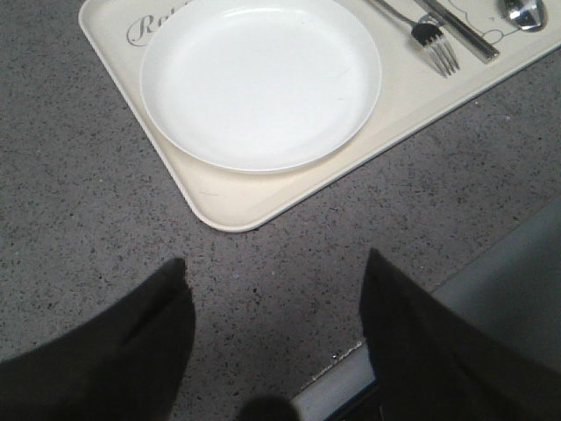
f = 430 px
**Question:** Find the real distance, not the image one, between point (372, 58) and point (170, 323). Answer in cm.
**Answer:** around 29.4 cm

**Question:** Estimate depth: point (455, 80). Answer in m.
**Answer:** around 0.346 m

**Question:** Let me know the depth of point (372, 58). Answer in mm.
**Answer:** around 341 mm

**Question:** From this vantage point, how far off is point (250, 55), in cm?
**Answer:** around 35.9 cm

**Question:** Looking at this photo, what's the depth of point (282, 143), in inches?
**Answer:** around 12.6 in

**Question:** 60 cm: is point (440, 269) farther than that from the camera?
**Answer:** nope

